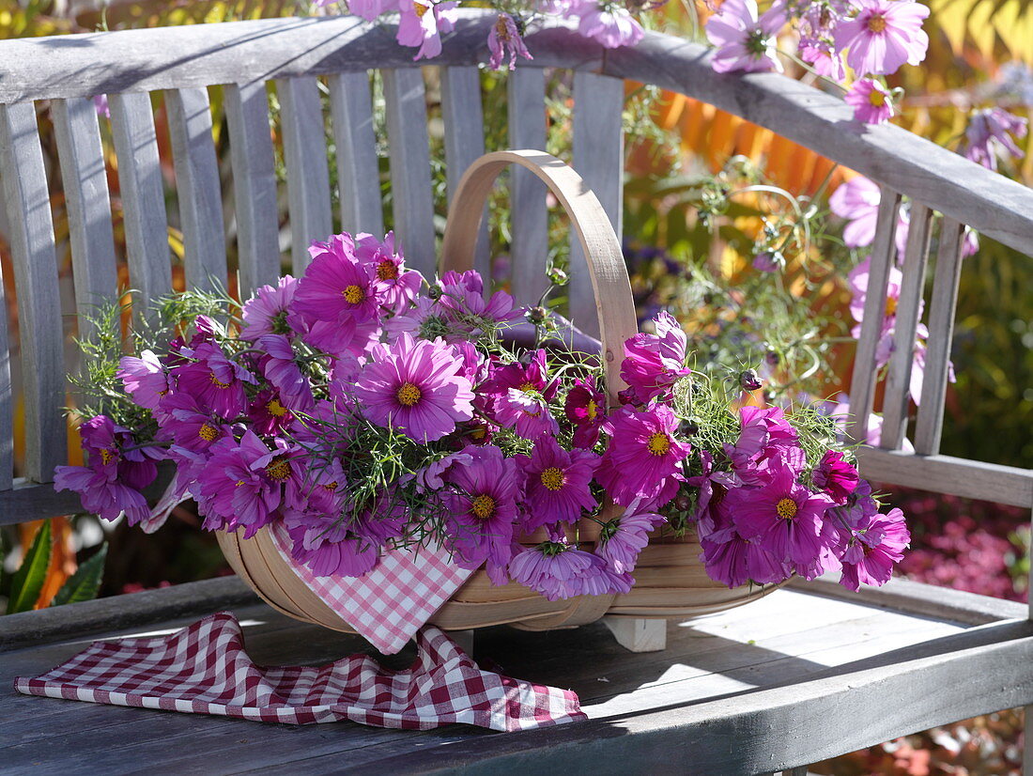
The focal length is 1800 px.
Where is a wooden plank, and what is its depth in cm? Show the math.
Pixel: (596, 174)
Endpoints: (586, 333), (602, 76)
Size in pixels = √((602 - 586)² + (333 - 76)²) = 257 px
True size ≈ 23.1 cm
Depth = focal length × true size / size in pixels = 1800 × 23.1 / 257 = 161.8 cm
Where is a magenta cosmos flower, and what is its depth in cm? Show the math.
Pixel: (415, 389)
Endpoints: (362, 372), (472, 405)
Size in pixels = √((472 - 362)² + (405 - 372)²) = 115 px
True size ≈ 7.2 cm
Depth = focal length × true size / size in pixels = 1800 × 7.2 / 115 = 112.7 cm
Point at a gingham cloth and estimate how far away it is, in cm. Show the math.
Pixel: (300, 690)
Endpoints: (19, 678), (577, 703)
Size in pixels = √((577 - 19)² + (703 - 678)²) = 559 px
True size ≈ 37.9 cm
Depth = focal length × true size / size in pixels = 1800 × 37.9 / 559 = 122.0 cm
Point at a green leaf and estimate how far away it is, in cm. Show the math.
Pixel: (31, 572)
Endpoints: (11, 613), (50, 521)
Size in pixels = √((50 - 11)² + (613 - 521)²) = 100 px
True size ≈ 9.3 cm
Depth = focal length × true size / size in pixels = 1800 × 9.3 / 100 = 167.4 cm
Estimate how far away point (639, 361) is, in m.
1.162
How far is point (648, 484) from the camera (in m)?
1.138
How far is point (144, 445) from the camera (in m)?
1.297
